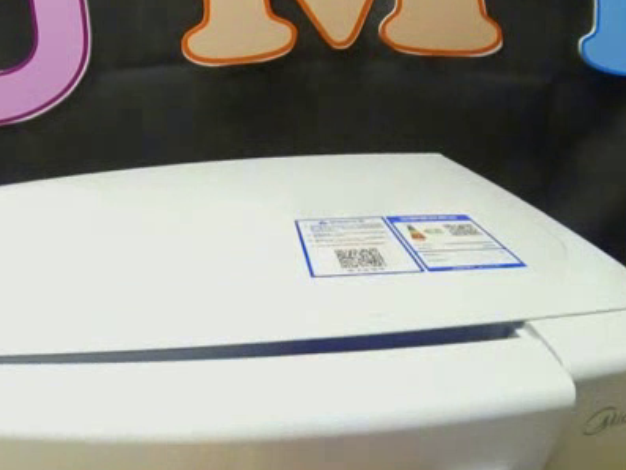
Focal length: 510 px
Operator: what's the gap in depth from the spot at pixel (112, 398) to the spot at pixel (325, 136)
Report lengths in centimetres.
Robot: 43.4 cm
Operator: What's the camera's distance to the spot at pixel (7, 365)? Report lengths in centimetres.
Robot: 11.9 cm
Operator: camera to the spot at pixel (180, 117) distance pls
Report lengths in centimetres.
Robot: 52.2 cm
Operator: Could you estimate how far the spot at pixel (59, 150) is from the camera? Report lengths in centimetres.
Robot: 51.7 cm
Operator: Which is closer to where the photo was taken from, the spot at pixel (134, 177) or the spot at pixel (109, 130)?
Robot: the spot at pixel (134, 177)
